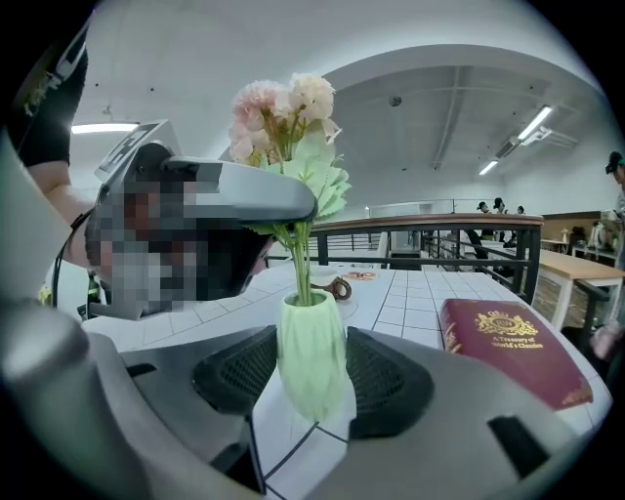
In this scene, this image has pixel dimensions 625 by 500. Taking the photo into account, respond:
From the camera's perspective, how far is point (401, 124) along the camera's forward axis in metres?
2.277

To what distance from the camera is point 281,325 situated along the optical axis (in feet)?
0.308

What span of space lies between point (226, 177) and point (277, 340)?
0.366 feet

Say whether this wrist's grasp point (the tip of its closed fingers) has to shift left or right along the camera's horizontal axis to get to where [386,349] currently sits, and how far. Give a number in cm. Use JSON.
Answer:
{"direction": "right", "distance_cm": 4.7}

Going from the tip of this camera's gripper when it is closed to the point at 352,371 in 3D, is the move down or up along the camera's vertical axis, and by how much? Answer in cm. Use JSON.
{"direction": "down", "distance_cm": 3.1}

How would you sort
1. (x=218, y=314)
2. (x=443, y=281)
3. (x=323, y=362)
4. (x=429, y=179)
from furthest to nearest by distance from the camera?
(x=429, y=179) > (x=443, y=281) > (x=218, y=314) > (x=323, y=362)

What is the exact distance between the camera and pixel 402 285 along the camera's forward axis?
0.402 m

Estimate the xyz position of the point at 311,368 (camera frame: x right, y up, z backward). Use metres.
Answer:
(-0.001, -0.077, -0.081)

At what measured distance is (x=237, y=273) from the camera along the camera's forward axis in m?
0.110

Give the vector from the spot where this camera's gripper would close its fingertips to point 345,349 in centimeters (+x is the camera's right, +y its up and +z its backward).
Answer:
(3.0, -1.8, 1.2)

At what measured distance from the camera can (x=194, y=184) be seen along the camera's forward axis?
2.58 inches

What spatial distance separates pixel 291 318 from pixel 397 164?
530.4 centimetres

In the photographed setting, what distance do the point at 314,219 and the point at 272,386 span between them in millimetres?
190

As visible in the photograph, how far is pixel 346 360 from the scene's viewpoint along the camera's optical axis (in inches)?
3.66

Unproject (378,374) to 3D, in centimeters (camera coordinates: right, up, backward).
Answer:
(3.5, -6.6, -6.1)

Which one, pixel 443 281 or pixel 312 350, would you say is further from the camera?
pixel 443 281

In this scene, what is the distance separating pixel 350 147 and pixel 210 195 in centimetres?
410.9

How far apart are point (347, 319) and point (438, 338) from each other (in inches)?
6.48

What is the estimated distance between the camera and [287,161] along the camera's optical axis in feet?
0.319

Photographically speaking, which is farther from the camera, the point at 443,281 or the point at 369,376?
the point at 443,281

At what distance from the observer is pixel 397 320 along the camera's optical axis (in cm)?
24.0

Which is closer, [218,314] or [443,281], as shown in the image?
[218,314]

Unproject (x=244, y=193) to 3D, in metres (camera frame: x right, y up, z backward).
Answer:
(-0.038, 0.032, -0.075)

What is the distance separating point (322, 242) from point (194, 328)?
836 mm

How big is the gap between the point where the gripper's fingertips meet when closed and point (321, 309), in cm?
2.6

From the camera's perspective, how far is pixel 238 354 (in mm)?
61

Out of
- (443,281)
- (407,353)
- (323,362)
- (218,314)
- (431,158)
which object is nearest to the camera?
(407,353)
